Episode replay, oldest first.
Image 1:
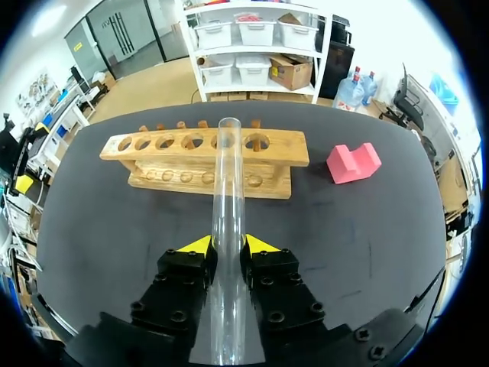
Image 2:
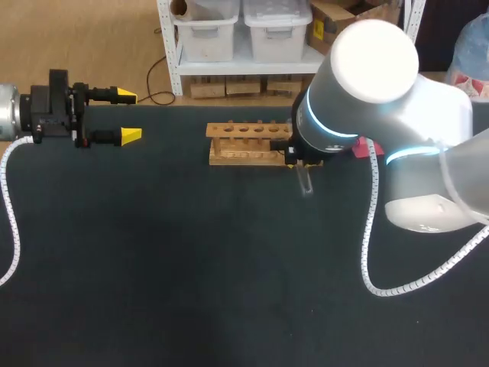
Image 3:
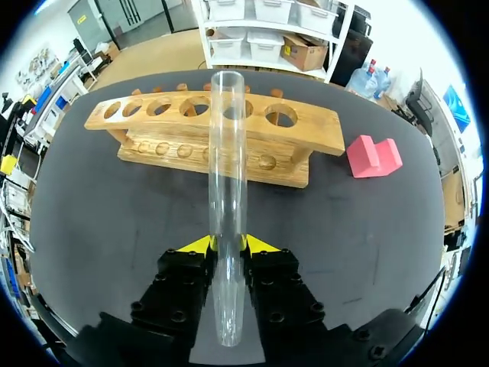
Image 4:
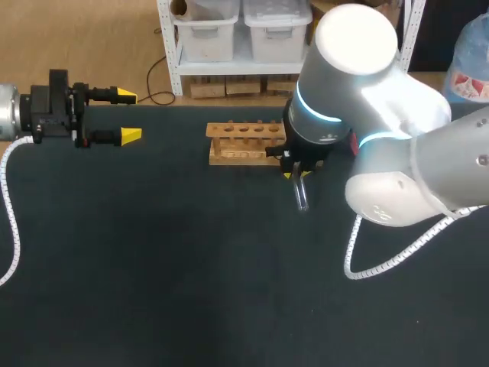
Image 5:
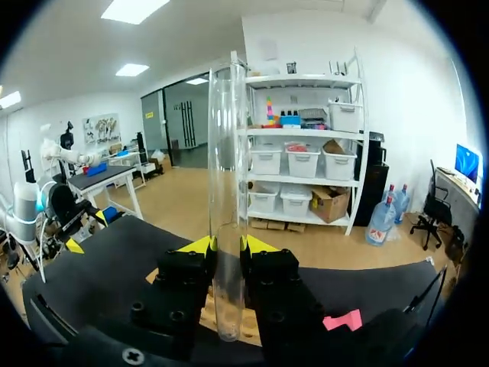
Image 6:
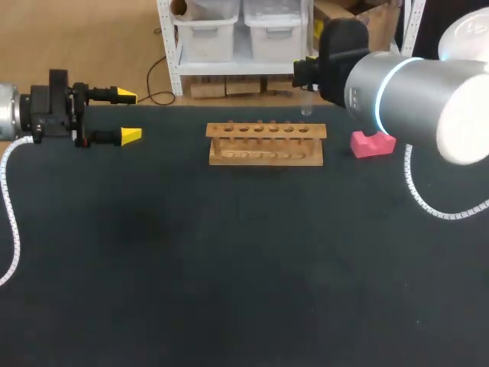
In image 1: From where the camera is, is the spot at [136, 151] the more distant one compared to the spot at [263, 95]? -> No
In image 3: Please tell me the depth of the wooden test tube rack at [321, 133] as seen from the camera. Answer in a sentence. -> The camera sees the wooden test tube rack at [321, 133] at a depth of 0.09 meters.
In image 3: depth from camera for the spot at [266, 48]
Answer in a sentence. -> Seen from the camera, the spot at [266, 48] lies at a depth of 1.01 meters.
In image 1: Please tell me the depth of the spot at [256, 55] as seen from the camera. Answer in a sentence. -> The camera is separated from the spot at [256, 55] by 1.23 meters.
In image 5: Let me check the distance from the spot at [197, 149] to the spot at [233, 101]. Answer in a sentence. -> The estimated distance from the spot at [233, 101] to the spot at [197, 149] is 3.93 meters.
